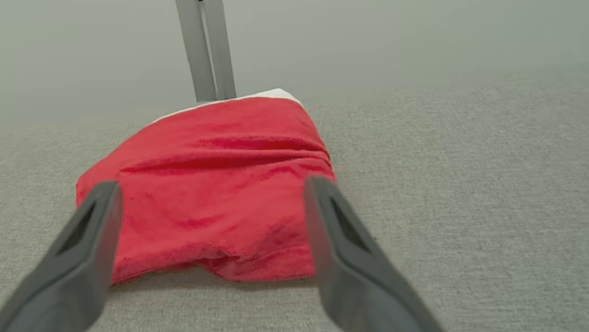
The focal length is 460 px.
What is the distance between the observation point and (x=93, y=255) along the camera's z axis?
8.1 centimetres

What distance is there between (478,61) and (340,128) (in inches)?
18.52

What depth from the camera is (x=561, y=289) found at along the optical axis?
25.4 centimetres

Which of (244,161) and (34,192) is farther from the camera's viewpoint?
(34,192)

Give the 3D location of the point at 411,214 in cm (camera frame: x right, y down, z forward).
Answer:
(7.1, 3.0, 30.5)

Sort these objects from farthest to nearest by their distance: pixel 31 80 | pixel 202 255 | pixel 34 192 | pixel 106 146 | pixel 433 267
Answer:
pixel 31 80 → pixel 106 146 → pixel 34 192 → pixel 433 267 → pixel 202 255

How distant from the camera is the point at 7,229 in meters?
0.313

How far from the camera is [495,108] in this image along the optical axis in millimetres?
423

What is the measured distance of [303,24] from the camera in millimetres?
752

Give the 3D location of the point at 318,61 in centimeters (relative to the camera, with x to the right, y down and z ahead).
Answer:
(3.9, -17.3, 78.4)

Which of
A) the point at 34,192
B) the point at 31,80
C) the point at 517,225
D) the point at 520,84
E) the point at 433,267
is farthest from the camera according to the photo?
the point at 31,80

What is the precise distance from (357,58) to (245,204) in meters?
0.572

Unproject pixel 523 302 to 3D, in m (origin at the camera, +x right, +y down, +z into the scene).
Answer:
(0.109, 0.066, 0.249)

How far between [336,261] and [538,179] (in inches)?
11.11

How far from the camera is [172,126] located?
333mm

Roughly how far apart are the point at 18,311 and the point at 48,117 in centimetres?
89.4

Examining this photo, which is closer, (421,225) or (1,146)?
(421,225)

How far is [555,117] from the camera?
40.4 cm

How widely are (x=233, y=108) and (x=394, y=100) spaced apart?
0.177 m

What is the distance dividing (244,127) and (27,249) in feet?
0.576

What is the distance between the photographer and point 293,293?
10.04 inches

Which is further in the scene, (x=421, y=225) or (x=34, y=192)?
(x=34, y=192)

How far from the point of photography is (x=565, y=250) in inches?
10.84
